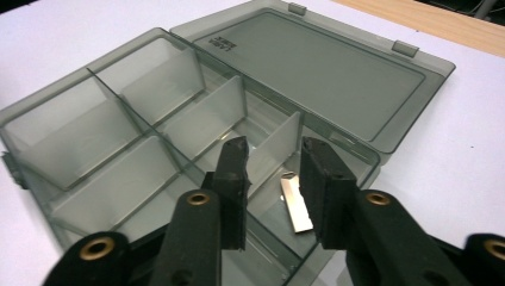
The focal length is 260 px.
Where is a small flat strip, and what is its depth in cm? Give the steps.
Pixel: (294, 206)
Opposite edges: (286, 171), (302, 231)
Size in pixels = √((302 − 286)² + (231 − 171)²) = 62 px
Actual size ≈ 3.8 cm
Depth = focal length × actual size / size in pixels = 260 × 3.8 / 62 = 15.9 cm
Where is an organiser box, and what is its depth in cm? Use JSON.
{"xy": [179, 107], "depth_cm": 21.0}
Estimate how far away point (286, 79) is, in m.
0.218
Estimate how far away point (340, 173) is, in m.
0.063
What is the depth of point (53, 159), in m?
0.154
